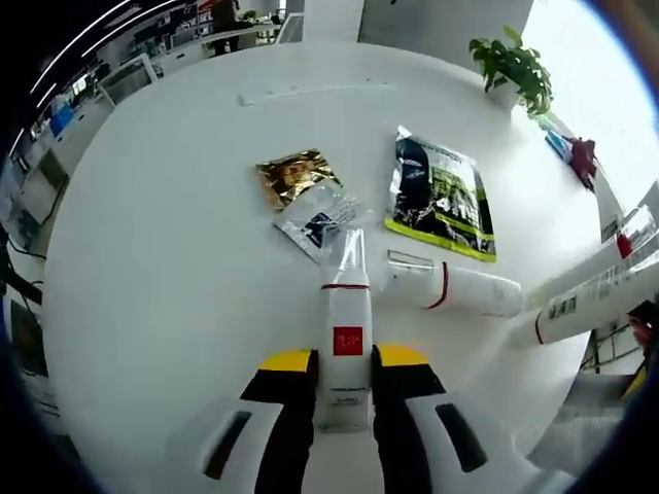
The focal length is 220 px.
Query: Measure how far the point at x=201, y=199 and the point at x=412, y=171 are from each other. I need it in cm. Round it. Leave out the unit.
Result: 21
Query: Tell me how far it is between the point at x=280, y=404 and the point at x=516, y=273. I need it in cm. Round it. Leave out the unit.
Result: 23
Query: Estimate the camera's range to the point at x=195, y=284. I need it in cm. Round it. Leave out the unit.
Result: 14
